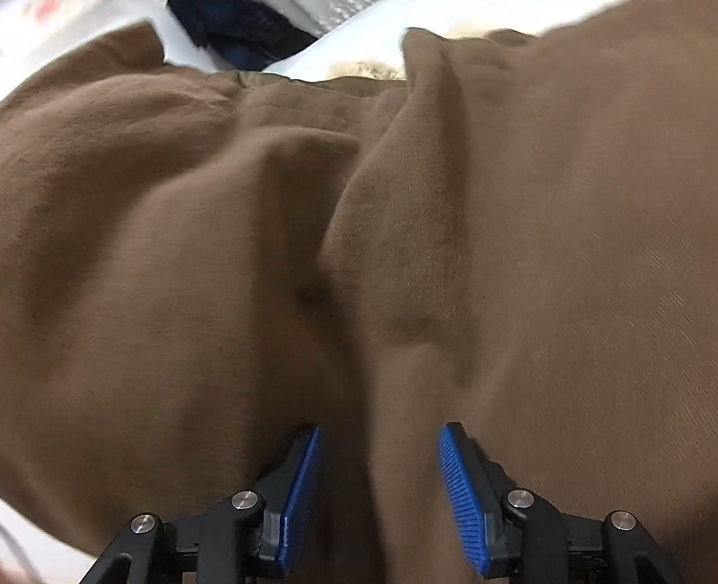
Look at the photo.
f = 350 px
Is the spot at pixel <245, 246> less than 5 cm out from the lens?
no

